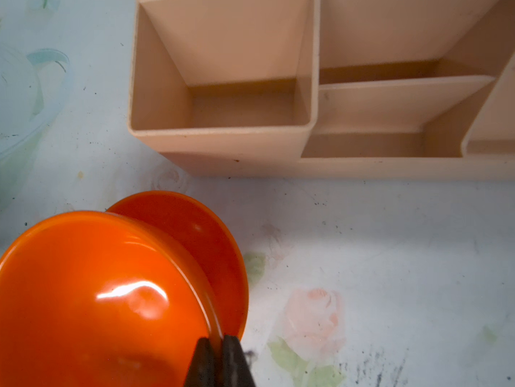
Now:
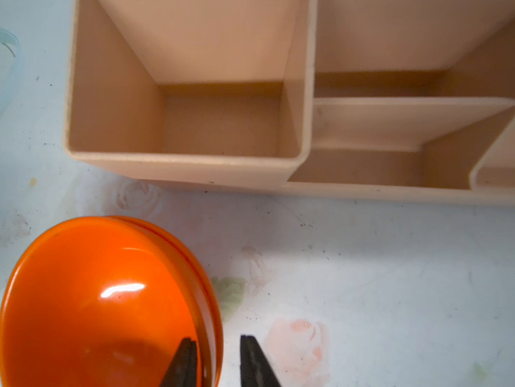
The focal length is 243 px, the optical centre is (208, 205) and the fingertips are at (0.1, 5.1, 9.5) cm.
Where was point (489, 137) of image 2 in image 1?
[475, 109]
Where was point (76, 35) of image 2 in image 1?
[136, 44]
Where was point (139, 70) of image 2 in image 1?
[175, 74]
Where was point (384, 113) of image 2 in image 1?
[381, 94]
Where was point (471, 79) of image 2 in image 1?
[459, 64]
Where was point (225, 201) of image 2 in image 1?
[246, 185]
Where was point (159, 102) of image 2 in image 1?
[188, 101]
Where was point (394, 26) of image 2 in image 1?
[387, 23]
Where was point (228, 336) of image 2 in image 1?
[252, 305]
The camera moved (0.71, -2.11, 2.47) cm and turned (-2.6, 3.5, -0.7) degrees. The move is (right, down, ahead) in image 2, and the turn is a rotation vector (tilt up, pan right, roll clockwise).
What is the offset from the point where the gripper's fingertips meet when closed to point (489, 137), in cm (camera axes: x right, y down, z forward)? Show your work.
Same point in image 1: (475, 109)
Lens distortion: small
Corrected for the turn = (475, 109) rotated by (2.6, -3.5, 0.7) degrees = (450, 106)
Parallax in x = 450 − 489 = -39 px
Pixels from centre = 450 − 208 = 242 px
Depth = (focal length × move right − pixels from centre × move ahead) / parallax = (243 × 0.71 − 242 × 2.47) / (-39) = (172.53 − 597.74) / (-39) = -425.21 / (-39) = 10.9 cm
Right of the camera ≈ 12.7 cm
Down from the camera ≈ -2.9 cm
Offset = (right, down, depth) − fingertips = (12.7, -2.9, 10.9) − (0.1, 5.1, 9.5) = (12.6, -8.0, 1.4) cm
Would the fingertips close on that exact spot? no
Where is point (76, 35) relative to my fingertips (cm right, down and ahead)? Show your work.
Same point in image 1: (136, 44)
Lens distortion: small
Corrected for the turn = (136, 44) rotated by (2.6, -3.5, 0.7) degrees = (119, 23)
Parallax in x = 119 − 76 = 43 px
Pixels from centre = 119 − 208 = -89 px
Depth = (focal length × move right − pixels from centre × move ahead) / parallax = (243 × 0.71 − (-89) × 2.47) / 43 = (172.53 − (-219.83)) / 43 = 392.36 / 43 = 9.1 cm
Right of the camera ≈ -5.0 cm
Down from the camera ≈ -6.0 cm
Offset = (right, down, depth) − fingertips = (-5.0, -6.0, 9.1) − (0.1, 5.1, 9.5) = (-5.1, -11.1, -0.4) cm
Would the fingertips close on that exact spot? no
